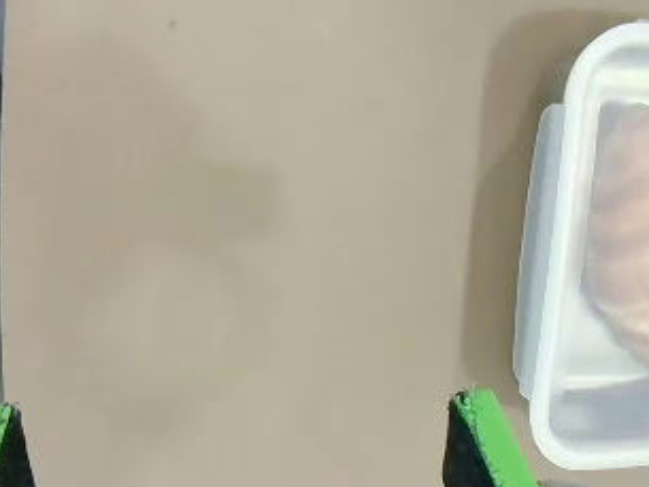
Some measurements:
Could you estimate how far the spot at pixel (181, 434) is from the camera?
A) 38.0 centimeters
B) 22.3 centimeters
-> A)
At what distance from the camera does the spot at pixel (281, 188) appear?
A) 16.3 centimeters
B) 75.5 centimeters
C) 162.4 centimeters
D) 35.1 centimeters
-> D)
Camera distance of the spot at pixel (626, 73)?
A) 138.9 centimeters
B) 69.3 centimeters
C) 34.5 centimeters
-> C)
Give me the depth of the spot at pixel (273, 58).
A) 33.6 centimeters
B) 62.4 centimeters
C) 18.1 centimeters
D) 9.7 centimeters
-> A)
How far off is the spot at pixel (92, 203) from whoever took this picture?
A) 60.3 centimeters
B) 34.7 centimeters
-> B)
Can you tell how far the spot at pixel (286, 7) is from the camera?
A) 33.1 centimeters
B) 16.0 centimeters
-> A)
